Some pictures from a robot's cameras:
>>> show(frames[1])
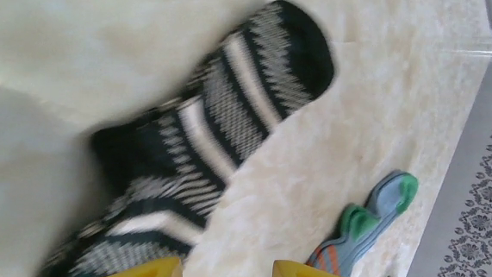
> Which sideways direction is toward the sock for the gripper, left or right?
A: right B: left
B: left
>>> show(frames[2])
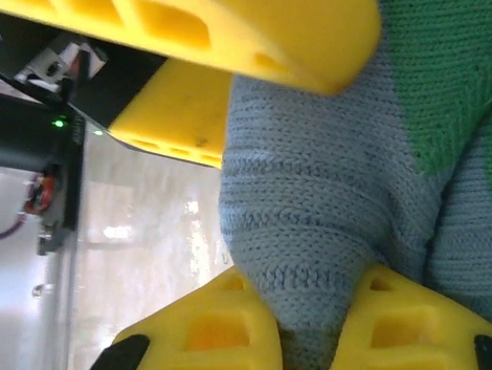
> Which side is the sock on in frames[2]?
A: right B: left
A: right
